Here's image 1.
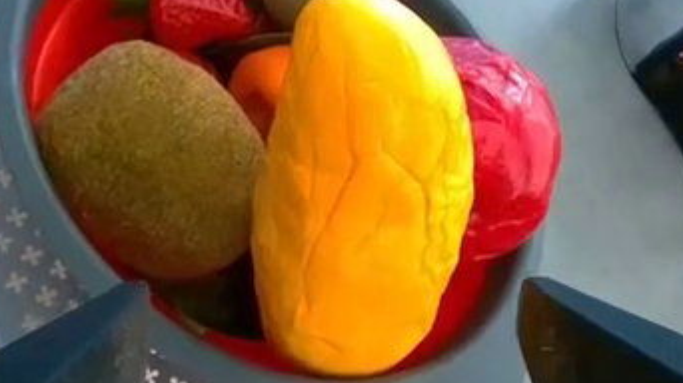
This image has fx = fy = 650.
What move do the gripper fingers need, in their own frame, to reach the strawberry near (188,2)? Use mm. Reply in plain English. For the tool tip to get to the strawberry near (188,2), move it 45 mm to the left, 42 mm up and 136 mm forward.
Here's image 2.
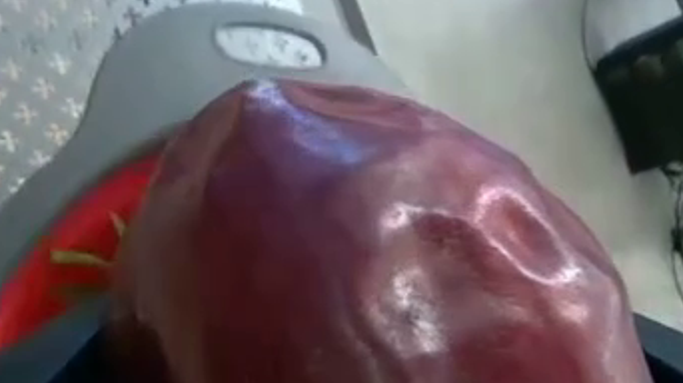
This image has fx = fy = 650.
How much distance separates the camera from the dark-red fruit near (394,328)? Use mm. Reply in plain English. The distance from the camera to the dark-red fruit near (394,328) is 61 mm.
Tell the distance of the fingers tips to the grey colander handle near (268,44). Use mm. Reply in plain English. Distance from the fingertips to the grey colander handle near (268,44): 88 mm.
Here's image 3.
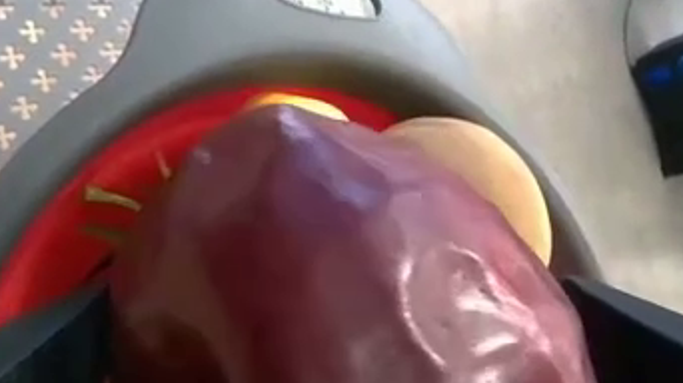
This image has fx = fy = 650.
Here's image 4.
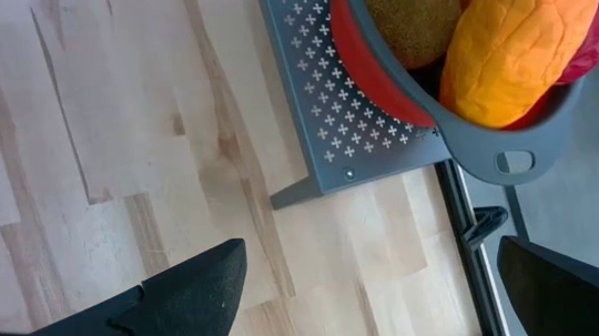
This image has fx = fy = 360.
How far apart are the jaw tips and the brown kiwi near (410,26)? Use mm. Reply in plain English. The brown kiwi near (410,26) is located 131 mm from the end effector's fingertips.
